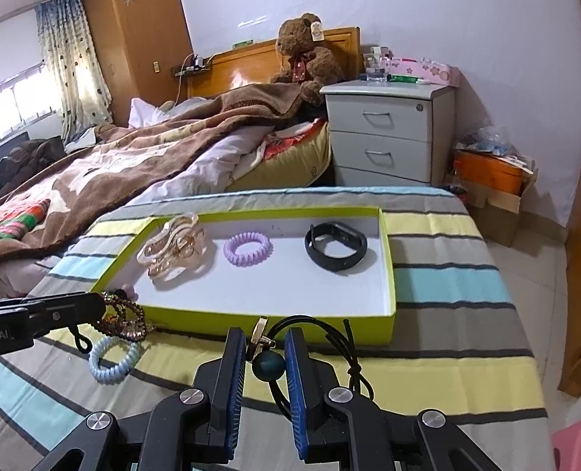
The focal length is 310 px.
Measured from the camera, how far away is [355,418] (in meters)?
0.065

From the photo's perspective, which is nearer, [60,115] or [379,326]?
[379,326]

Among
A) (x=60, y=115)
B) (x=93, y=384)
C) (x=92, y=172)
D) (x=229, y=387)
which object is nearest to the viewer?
(x=229, y=387)

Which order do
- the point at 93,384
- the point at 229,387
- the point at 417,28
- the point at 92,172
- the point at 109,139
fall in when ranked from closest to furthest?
the point at 229,387
the point at 93,384
the point at 92,172
the point at 417,28
the point at 109,139

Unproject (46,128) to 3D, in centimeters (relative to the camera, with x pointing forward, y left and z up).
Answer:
(190.5, 208.3, 100.5)

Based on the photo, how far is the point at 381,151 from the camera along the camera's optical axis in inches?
38.74

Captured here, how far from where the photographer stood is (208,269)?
0.997 ft

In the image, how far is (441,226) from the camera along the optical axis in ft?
1.047

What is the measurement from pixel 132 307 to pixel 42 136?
2.812 metres

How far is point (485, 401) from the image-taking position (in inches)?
5.83

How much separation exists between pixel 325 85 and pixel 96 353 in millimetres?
1164

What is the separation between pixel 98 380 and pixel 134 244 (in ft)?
0.558

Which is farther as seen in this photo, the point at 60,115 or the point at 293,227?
the point at 60,115

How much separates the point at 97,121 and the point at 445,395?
9.829 ft

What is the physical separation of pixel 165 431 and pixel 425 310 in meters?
0.219

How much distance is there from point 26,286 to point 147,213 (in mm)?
361

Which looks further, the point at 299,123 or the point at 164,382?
the point at 299,123

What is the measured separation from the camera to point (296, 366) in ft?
0.290

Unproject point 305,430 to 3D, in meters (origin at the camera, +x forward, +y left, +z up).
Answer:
(0.065, -0.005, -0.048)

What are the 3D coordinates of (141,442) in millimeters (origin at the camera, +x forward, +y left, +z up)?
(56, 36, -51)

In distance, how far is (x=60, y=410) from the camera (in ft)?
0.547

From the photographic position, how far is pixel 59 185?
96.4 centimetres

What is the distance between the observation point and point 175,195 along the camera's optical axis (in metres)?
0.694
